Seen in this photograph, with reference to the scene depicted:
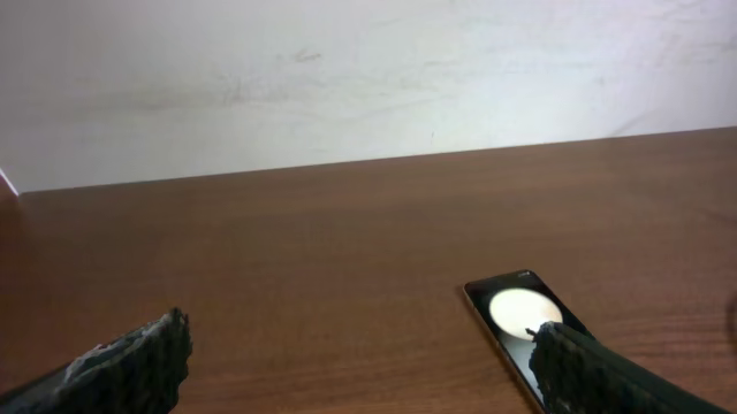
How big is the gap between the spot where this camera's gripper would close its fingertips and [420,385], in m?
0.200

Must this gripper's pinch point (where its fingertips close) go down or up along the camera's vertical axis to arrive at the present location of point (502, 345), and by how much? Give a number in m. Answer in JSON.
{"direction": "down", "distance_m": 0.073}

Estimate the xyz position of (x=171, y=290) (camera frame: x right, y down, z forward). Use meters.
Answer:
(-0.203, 0.084, 0.379)

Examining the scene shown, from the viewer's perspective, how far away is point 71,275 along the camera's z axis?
0.414 meters

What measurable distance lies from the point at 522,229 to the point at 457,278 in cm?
11.8

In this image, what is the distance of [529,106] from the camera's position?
0.602 meters

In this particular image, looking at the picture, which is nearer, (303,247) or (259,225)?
(303,247)

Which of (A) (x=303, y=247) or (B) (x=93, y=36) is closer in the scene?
(A) (x=303, y=247)

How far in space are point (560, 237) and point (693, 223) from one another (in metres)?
0.151

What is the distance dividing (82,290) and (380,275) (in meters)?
0.315

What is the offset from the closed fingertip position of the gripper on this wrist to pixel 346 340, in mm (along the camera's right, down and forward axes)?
(-19, 76, 212)

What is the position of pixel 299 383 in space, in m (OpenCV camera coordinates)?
(-0.052, 0.131, 0.277)

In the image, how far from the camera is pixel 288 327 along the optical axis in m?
0.326

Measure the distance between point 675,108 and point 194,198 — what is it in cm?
79.2

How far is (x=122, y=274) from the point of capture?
409 millimetres

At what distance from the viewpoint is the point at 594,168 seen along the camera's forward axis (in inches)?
21.40

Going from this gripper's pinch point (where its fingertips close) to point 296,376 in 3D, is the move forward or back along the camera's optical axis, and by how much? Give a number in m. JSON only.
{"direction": "forward", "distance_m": 0.187}

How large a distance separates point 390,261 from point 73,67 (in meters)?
0.539

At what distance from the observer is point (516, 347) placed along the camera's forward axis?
285 mm

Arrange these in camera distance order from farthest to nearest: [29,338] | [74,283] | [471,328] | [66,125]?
[66,125], [74,283], [29,338], [471,328]

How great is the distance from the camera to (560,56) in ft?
1.857

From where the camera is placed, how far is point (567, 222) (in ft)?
1.412

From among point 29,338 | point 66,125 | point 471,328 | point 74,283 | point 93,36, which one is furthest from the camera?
point 66,125

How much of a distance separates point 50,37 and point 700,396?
802 millimetres

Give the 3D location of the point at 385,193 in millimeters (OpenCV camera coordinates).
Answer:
(22, -20, 525)

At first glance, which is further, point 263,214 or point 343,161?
point 343,161

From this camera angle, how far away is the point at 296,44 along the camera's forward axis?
0.537 meters
